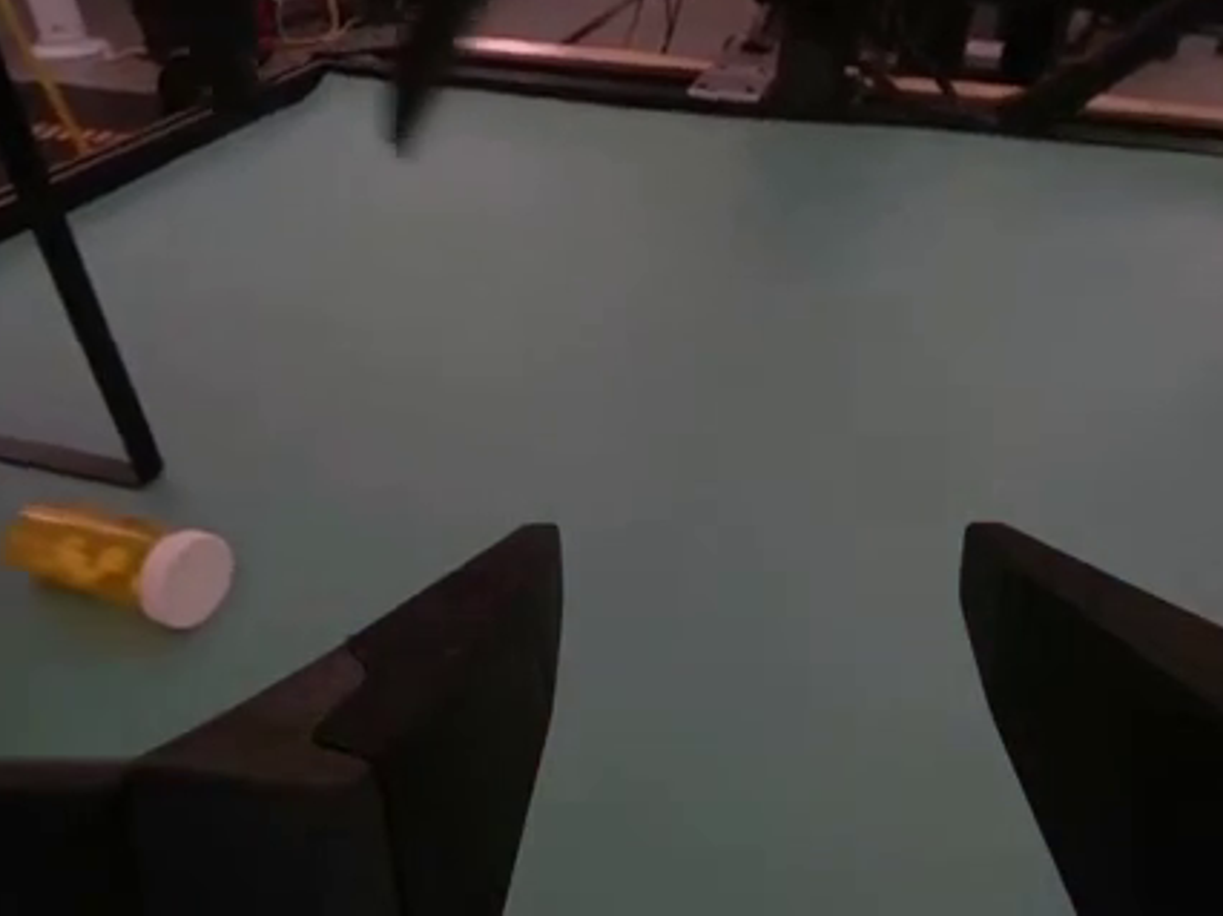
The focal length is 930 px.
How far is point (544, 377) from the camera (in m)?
0.37
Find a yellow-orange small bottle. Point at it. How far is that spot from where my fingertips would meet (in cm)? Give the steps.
Where the fingertips would meet: at (766, 570), depth ≈ 11.0 cm
Yellow-orange small bottle: at (144, 567), depth ≈ 24.9 cm
Forward = object depth − fingertip depth = 24.9 − 11.0 = 13.9 cm
Right of the fingertips ≈ -15.4 cm
Down from the fingertips ≈ 2.4 cm
Straight-line distance = √(forward² + right² + down²) = √(13.9² + (-15.4)² + 2.4²) = 20.9 cm
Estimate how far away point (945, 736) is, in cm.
23.5
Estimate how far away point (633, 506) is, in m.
0.31
